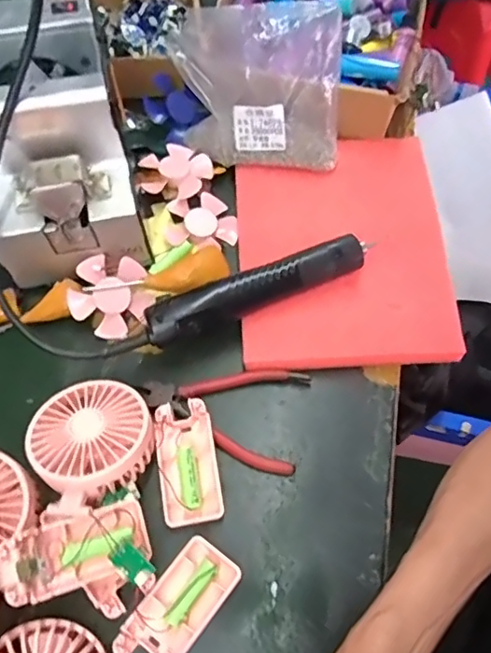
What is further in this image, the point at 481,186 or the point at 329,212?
the point at 481,186

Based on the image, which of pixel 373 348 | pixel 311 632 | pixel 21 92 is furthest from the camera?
pixel 373 348

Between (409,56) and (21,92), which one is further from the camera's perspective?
(409,56)

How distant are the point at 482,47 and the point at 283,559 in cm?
111.8

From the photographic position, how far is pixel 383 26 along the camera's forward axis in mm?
566

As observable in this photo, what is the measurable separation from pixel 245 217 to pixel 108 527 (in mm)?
310

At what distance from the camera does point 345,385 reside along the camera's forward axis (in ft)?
1.521

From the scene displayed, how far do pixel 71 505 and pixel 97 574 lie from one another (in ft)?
0.172

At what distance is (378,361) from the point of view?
46.9 cm

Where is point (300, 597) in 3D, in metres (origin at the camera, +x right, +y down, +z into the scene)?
(0.041, 0.203, 0.381)

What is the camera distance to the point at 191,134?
56.0cm

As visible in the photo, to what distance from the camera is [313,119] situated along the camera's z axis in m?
0.519

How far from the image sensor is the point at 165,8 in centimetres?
64.8

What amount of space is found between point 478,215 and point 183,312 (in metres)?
0.526

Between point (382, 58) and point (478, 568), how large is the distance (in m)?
0.483

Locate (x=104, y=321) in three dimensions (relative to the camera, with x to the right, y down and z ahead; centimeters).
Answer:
(-12.4, -0.3, 48.1)

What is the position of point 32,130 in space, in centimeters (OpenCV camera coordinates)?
(-16.2, -14.9, 43.2)

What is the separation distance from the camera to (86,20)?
454mm

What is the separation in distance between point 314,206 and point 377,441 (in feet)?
0.769

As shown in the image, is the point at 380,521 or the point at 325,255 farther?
the point at 325,255

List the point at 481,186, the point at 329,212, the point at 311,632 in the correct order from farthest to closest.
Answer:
the point at 481,186 → the point at 329,212 → the point at 311,632

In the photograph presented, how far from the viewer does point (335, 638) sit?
0.368 m

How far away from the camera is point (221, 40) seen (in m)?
0.538
